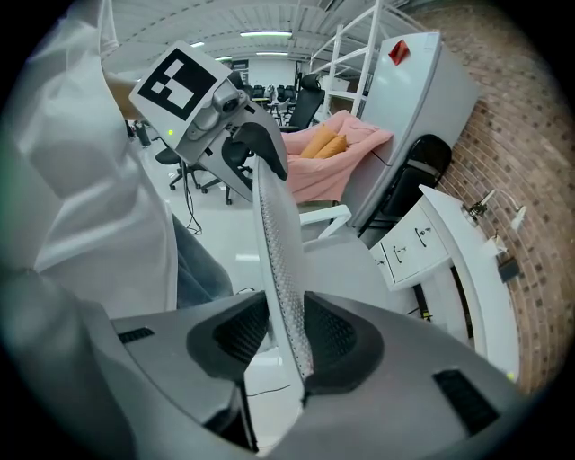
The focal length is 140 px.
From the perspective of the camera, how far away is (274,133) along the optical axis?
0.513 ft

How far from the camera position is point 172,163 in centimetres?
114.4

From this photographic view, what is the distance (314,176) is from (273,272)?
799mm

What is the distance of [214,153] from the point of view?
0.135 metres

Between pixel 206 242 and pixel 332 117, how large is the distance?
158.6 centimetres

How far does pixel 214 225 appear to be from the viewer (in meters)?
1.187

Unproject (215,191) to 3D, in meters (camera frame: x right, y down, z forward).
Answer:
(-0.810, -0.376, 1.445)

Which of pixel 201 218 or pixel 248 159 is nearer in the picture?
pixel 201 218

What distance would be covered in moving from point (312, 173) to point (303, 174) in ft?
0.179

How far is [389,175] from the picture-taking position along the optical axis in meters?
0.764

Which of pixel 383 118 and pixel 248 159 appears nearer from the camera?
pixel 383 118

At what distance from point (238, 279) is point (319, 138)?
1.249 meters

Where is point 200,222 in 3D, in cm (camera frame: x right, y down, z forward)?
(-82.0, -2.0, 119.6)

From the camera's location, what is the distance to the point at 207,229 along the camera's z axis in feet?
3.795

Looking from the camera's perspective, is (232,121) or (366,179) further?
(366,179)

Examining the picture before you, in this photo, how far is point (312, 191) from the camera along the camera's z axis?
95.9 centimetres

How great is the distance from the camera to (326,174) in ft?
2.664

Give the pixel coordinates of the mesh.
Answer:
[275, 242]
